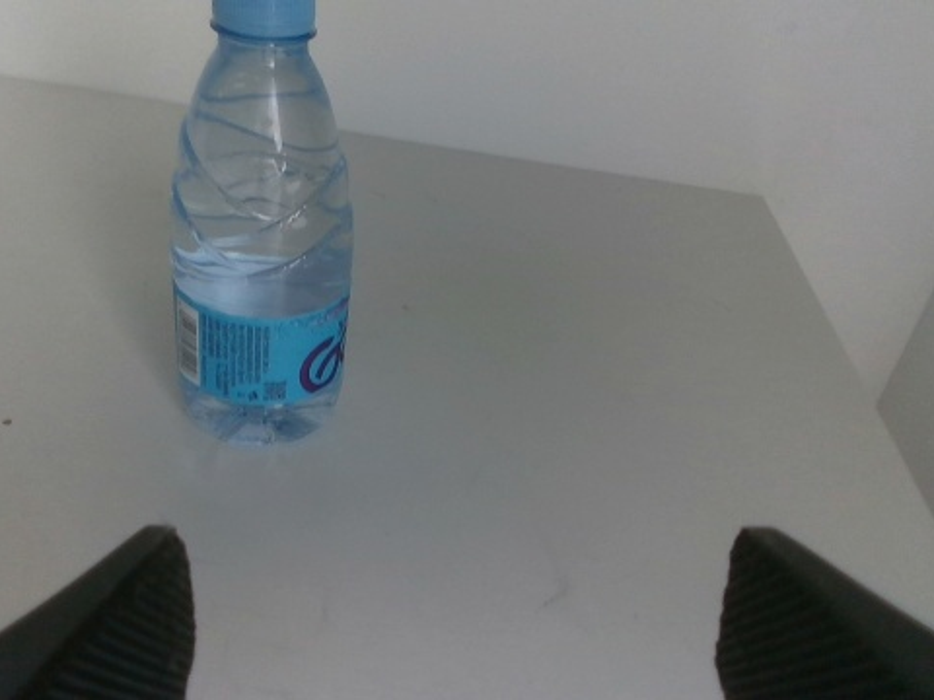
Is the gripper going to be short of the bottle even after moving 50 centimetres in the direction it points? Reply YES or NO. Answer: NO
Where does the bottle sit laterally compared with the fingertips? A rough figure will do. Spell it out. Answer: left by six centimetres
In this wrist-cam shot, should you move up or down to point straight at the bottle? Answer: up
